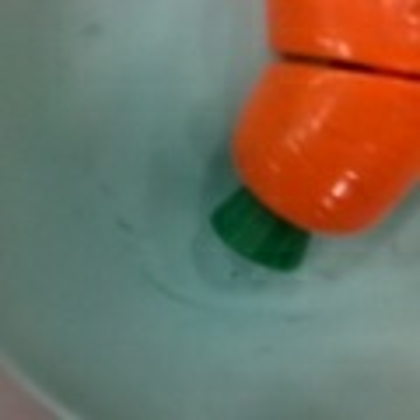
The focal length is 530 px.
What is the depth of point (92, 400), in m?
0.089
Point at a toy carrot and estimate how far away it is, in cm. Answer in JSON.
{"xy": [327, 141], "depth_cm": 9.4}
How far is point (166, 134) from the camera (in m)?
0.120
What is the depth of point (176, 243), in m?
0.122
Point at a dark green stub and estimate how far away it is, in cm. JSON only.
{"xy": [264, 239], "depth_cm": 10.9}
